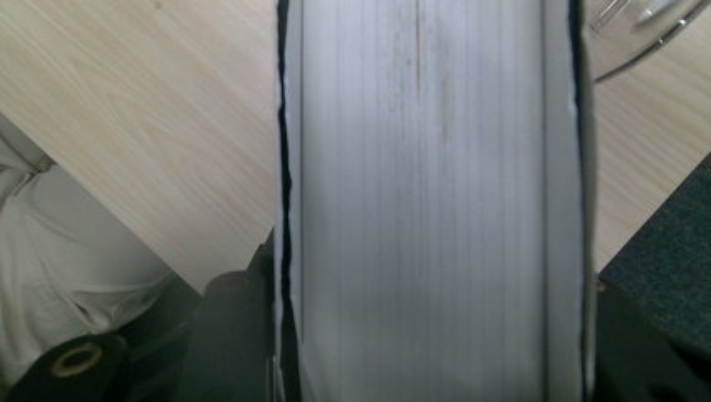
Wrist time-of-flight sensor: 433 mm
**How much is the distance from the spot at pixel (510, 185) to the spot at (67, 250)? Answer in a sentence.**
The distance from the spot at pixel (510, 185) to the spot at (67, 250) is 17.5 inches.

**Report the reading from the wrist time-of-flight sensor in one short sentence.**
The wrist time-of-flight sensor reads 433 mm.

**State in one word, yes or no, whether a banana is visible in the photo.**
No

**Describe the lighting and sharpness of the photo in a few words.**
Dim and slightly soft

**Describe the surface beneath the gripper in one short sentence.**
It is a light tabletop with a wood-grain pattern.

